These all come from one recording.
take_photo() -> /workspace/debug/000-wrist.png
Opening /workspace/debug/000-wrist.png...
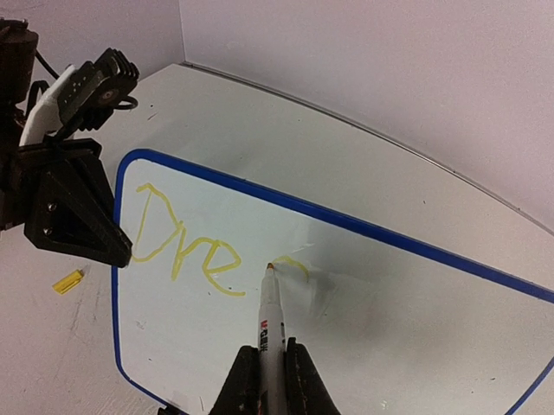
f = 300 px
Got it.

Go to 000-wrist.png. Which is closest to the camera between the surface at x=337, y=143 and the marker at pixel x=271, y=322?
The marker at pixel x=271, y=322.
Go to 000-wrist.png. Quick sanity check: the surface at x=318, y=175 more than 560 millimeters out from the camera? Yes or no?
No.
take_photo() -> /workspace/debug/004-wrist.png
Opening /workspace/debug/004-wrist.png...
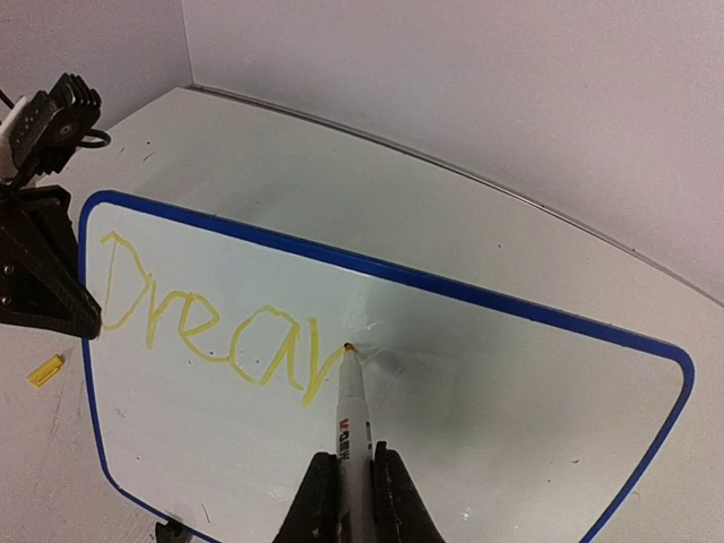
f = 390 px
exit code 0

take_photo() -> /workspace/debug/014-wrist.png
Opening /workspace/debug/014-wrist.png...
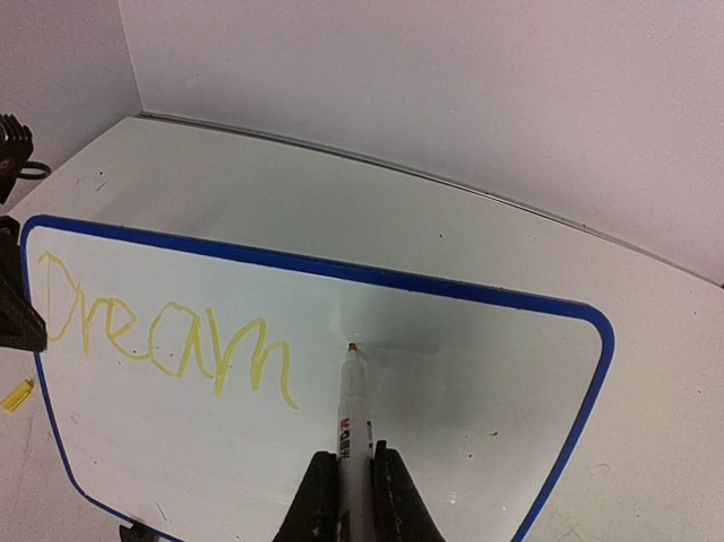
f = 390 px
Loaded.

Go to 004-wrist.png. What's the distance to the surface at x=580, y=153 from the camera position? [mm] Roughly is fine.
425 millimeters.
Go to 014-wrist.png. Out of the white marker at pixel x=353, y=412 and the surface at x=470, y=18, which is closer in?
The white marker at pixel x=353, y=412.
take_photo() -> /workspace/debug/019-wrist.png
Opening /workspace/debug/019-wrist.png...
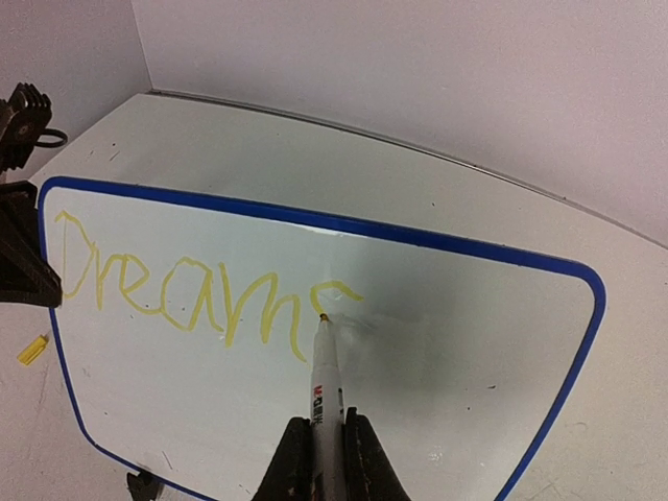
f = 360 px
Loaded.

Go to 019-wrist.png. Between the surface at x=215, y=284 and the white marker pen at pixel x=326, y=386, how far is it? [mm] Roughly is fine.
74 millimeters.
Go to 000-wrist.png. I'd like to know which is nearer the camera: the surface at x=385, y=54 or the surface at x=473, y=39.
The surface at x=473, y=39.
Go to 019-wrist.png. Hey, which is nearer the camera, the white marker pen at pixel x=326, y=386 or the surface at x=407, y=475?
The white marker pen at pixel x=326, y=386.
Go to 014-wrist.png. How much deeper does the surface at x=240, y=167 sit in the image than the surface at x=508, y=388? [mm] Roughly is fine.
376 millimeters.
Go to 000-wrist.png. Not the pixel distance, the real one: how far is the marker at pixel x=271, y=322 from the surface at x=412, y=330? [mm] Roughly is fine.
85 millimeters.
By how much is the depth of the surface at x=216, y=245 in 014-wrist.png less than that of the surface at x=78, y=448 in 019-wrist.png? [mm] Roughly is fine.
91 millimeters.
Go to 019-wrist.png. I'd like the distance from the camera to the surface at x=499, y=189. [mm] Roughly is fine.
451 millimeters.
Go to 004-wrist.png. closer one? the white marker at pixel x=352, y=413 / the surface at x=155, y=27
The white marker at pixel x=352, y=413.
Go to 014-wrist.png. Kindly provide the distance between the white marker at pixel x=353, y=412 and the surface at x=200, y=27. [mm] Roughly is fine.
638 millimeters.
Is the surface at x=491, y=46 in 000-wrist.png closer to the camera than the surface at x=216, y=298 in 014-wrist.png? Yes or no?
No.
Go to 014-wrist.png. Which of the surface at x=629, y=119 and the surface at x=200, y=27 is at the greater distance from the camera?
The surface at x=200, y=27.
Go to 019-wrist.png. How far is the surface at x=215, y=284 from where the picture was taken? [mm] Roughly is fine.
155 millimeters.
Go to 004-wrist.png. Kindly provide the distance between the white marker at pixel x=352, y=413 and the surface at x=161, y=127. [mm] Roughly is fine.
618 millimeters.
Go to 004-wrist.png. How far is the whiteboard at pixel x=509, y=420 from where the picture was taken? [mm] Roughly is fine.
145 millimeters.
